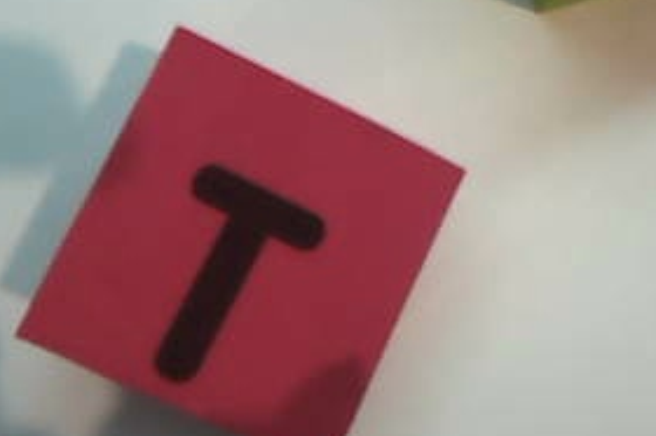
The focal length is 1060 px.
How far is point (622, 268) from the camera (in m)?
0.217
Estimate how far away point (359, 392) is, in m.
0.159
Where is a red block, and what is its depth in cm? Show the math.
Location: (235, 266)
Opposite edges: (172, 402), (320, 96)
Apparent size = √((320 − 172)² + (402 − 96)²) = 340 px
True size ≈ 5.0 cm
Depth = focal length × true size / apparent size = 1060 × 5.0 / 340 = 15.6 cm
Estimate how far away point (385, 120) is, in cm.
21.3
